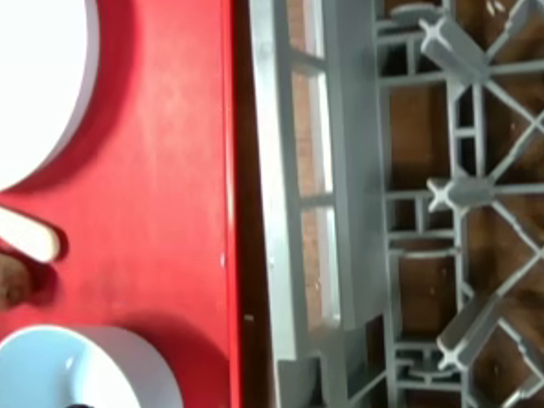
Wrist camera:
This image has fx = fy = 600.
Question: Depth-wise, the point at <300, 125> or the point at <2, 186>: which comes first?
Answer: the point at <300, 125>

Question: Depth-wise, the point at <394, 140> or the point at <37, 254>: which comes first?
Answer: the point at <394, 140>

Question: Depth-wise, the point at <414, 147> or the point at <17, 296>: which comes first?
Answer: the point at <414, 147>

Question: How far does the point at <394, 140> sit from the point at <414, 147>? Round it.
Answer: 1cm

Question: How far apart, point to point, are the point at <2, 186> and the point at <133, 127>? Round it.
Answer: 9cm

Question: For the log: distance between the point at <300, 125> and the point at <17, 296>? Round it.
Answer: 24cm

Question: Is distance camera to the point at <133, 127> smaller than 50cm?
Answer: yes

